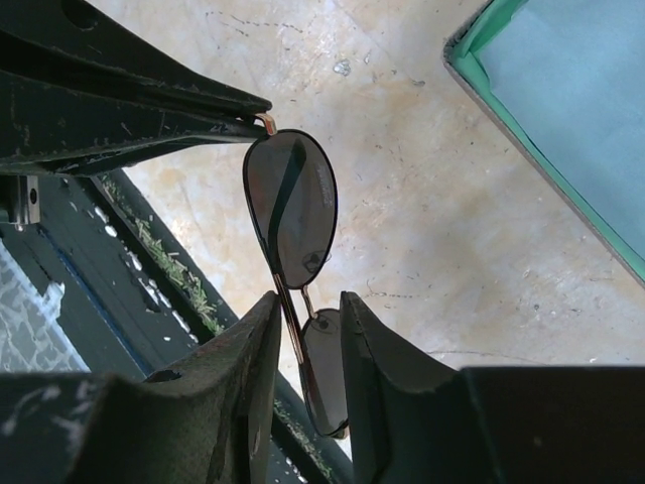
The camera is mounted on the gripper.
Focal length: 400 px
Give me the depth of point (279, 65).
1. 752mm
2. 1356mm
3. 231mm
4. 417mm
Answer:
3
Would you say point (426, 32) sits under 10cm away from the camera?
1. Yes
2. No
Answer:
2
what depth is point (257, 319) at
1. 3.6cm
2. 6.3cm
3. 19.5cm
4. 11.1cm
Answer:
4
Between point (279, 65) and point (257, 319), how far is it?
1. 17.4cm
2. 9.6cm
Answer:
1
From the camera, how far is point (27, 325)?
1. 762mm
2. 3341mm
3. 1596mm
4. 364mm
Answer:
4
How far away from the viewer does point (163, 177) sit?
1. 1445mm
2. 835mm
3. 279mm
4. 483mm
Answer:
3
